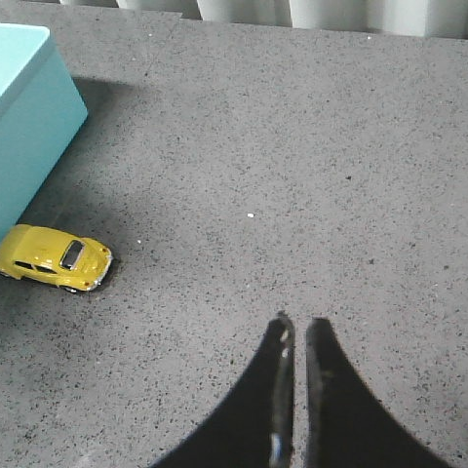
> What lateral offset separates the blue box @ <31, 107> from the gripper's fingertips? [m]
left by 0.24 metres
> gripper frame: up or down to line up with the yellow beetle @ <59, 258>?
down
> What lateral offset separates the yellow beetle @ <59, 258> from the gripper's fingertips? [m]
left by 0.19 metres
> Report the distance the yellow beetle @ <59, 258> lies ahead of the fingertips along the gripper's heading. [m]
0.27 metres
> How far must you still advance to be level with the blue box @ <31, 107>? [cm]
36 centimetres
